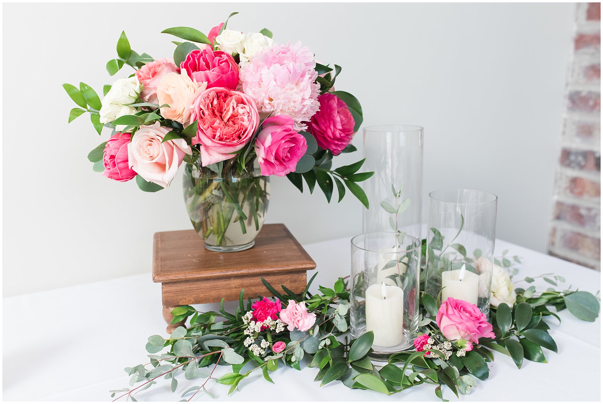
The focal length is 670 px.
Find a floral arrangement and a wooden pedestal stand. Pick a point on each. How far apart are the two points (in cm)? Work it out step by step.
Floral arrangement: pixel (222, 123), depth ~ 78.0 cm
Wooden pedestal stand: pixel (225, 268), depth ~ 90.2 cm
Offset in the image plane ~ 18.1 cm
Depth offset = 90.2 - 78.0 = 12.2 cm
Straight-line distance = sqrt(offset in the image plane**2 + depth offset**2) = sqrt(18.1**2 + 12.2**2) = 21.8 cm
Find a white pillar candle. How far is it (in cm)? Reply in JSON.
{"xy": [385, 314], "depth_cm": 81.6}
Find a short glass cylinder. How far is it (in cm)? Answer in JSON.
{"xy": [461, 246], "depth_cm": 88.8}
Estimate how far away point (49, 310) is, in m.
0.995
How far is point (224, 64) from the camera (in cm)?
79.9
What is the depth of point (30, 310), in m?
0.994
